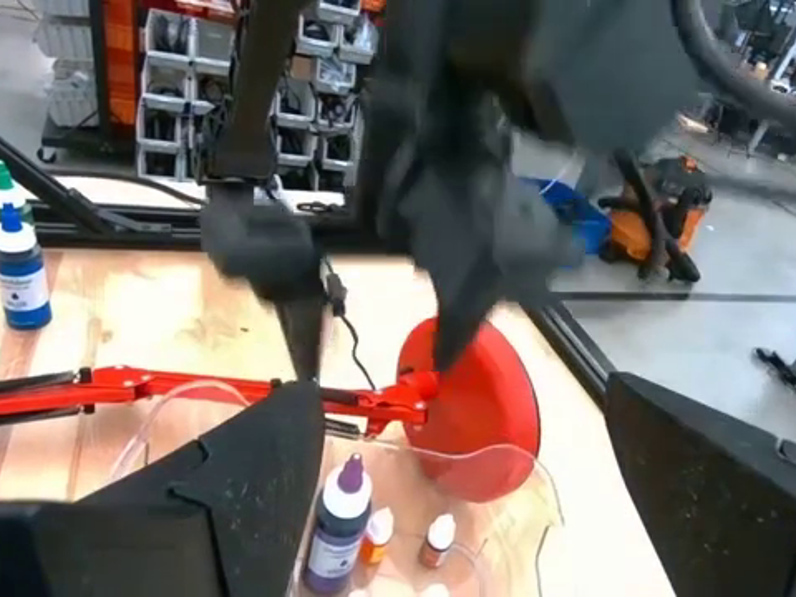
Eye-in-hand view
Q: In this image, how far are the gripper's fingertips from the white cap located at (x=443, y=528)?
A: 30.9 cm away.
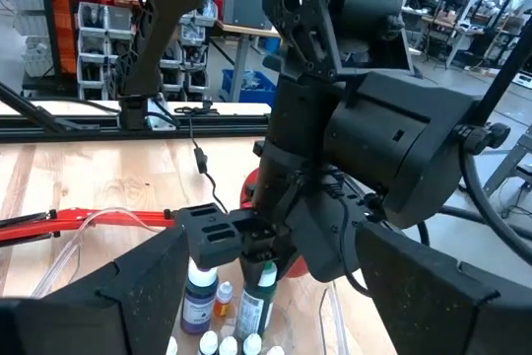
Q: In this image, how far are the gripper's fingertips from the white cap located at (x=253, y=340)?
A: 25.5 cm away.
